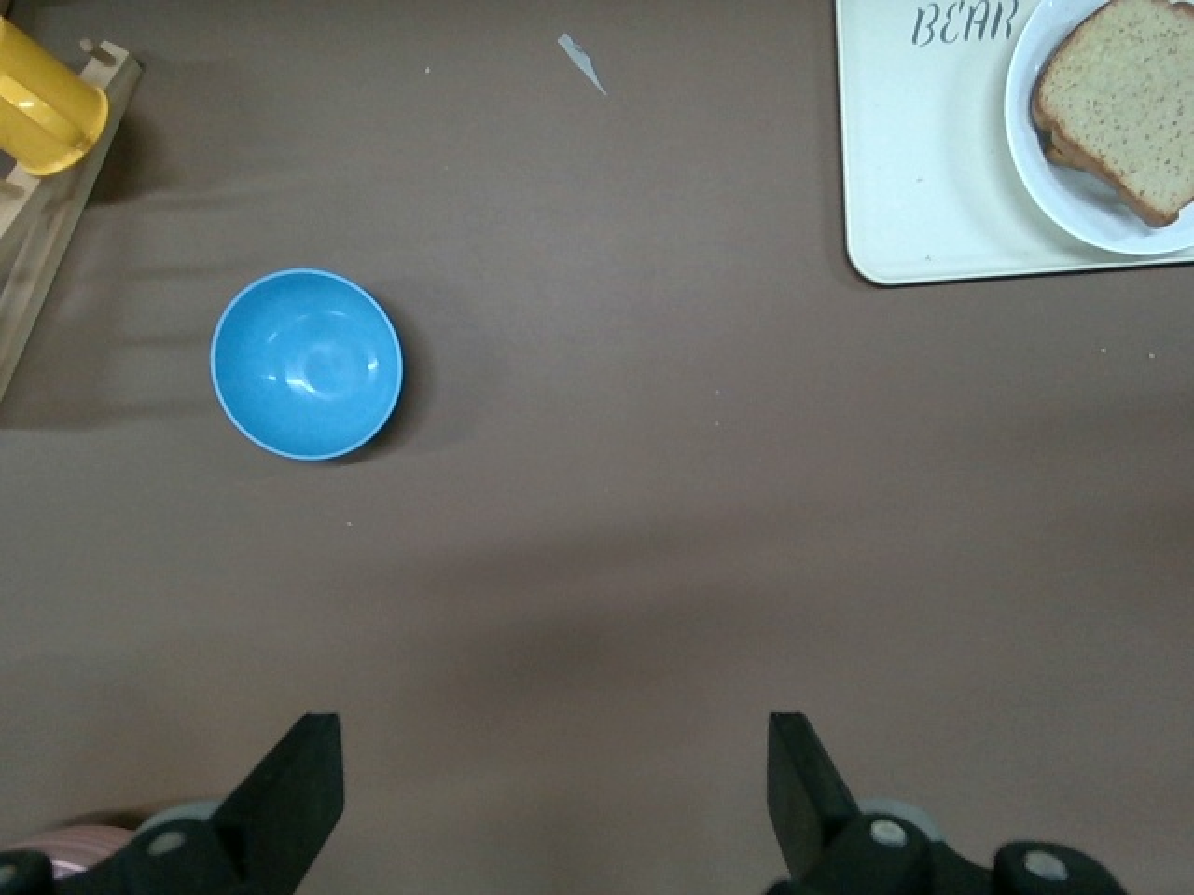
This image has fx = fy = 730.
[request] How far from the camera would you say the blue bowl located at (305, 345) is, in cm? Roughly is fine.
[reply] 54 centimetres
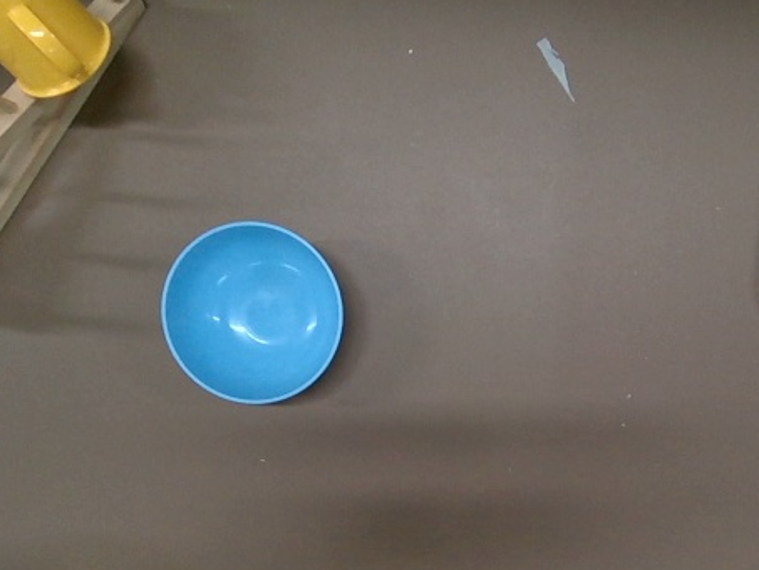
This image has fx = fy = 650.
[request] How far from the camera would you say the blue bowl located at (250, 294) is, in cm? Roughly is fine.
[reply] 51 centimetres
